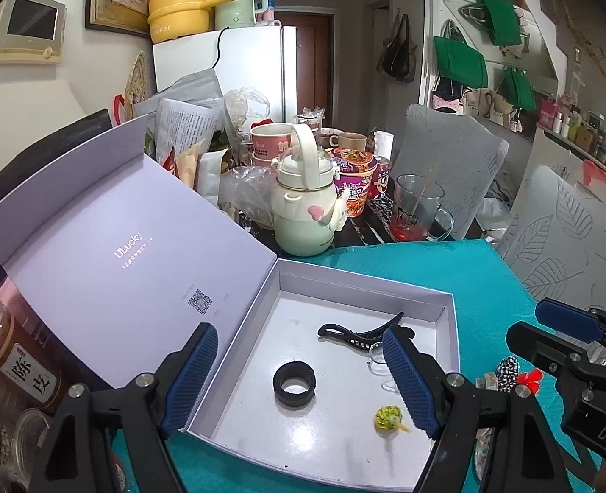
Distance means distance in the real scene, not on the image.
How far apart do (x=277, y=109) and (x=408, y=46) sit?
5.202 feet

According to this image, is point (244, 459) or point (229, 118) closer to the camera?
point (244, 459)

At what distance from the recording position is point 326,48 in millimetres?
2964

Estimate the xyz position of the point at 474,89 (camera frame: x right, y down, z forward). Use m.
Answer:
(1.338, -1.233, 1.415)

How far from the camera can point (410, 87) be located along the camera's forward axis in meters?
1.634

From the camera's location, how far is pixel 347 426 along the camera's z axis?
0.206 m

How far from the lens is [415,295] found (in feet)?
0.932

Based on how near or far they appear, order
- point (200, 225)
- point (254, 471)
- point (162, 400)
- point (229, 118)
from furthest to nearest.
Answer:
point (229, 118)
point (200, 225)
point (254, 471)
point (162, 400)

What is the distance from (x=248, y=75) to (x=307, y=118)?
0.999 feet

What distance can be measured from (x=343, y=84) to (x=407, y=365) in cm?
371.1

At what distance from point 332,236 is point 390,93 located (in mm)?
2300

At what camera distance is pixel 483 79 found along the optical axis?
3.987ft

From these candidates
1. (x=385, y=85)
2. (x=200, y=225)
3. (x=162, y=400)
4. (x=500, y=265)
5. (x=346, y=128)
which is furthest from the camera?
(x=346, y=128)

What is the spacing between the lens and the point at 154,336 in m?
0.180

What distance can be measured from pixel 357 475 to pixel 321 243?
1.020ft

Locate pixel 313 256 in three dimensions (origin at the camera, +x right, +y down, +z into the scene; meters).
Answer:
(0.016, 0.016, 0.403)

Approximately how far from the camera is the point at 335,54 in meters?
2.923

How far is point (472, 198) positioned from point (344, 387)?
0.640 meters

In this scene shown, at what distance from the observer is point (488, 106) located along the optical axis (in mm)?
1582

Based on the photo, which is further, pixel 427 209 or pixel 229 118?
pixel 229 118

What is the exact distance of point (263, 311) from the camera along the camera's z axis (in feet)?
0.962

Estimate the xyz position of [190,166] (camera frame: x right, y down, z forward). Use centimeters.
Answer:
(-16.6, -12.0, 34.8)

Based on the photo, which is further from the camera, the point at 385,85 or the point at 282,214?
the point at 385,85
